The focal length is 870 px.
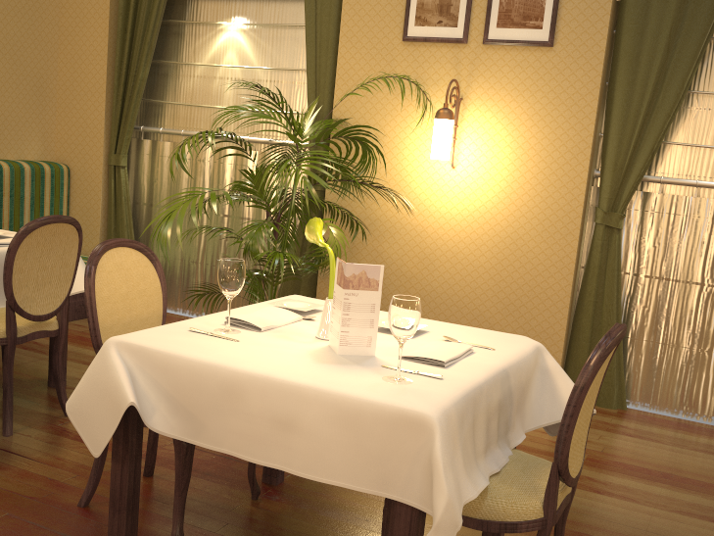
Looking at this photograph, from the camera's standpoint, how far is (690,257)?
16.2ft

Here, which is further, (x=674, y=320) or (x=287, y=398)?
(x=674, y=320)

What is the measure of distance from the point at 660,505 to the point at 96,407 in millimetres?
2423

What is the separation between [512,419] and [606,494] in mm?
1269

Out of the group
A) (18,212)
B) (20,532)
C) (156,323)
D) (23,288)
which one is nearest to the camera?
(20,532)

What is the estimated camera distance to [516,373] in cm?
272

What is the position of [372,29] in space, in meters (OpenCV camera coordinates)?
(0.10, -1.47, 5.44)

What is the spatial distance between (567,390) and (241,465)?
1.43 meters

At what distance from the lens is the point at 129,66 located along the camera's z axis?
20.7 ft

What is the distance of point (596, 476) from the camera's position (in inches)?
154

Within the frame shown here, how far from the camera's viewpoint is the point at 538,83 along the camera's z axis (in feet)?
16.5

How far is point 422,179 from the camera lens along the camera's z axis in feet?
17.7

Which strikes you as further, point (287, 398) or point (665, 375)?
point (665, 375)

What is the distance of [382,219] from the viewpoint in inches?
217

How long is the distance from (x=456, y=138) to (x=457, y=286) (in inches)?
35.2

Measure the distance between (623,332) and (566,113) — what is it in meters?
2.87

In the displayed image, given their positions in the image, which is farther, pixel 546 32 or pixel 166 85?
pixel 166 85

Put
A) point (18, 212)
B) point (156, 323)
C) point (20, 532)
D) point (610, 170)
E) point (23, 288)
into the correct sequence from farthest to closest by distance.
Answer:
point (18, 212) → point (610, 170) → point (23, 288) → point (156, 323) → point (20, 532)

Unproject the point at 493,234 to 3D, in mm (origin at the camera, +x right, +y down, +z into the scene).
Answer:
(814, -198, 5222)

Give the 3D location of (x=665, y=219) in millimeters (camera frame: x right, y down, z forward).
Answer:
(1753, -277, 4982)

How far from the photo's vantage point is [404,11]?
17.5 feet

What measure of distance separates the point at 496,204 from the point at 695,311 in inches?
50.4

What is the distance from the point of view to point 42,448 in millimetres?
3588
